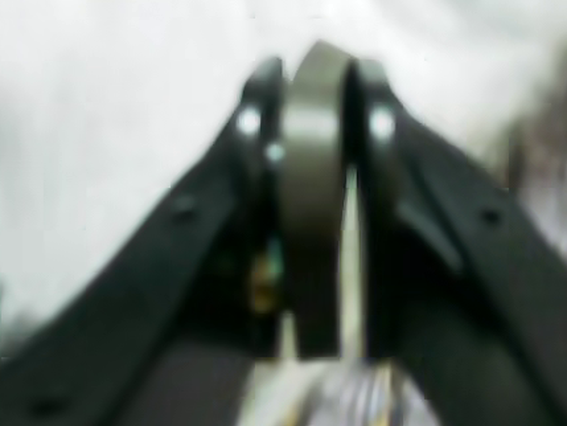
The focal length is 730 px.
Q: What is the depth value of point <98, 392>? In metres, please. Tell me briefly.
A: It's 0.063 m away.
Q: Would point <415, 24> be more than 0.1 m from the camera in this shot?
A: Yes.
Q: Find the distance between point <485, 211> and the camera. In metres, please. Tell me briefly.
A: Somewhere near 0.084 m.
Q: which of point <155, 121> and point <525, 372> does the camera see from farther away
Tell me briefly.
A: Point <155, 121> is the farther one.
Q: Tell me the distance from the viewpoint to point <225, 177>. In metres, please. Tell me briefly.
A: About 0.093 m from the camera.
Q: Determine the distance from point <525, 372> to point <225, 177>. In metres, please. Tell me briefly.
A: About 0.045 m.
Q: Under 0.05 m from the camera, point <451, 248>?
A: No.
